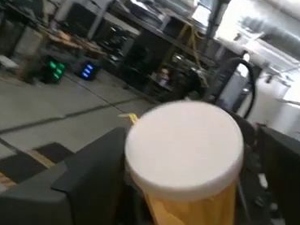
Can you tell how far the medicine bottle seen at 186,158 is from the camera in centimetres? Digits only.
8.9
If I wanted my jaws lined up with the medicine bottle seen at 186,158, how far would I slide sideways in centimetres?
left by 0.5
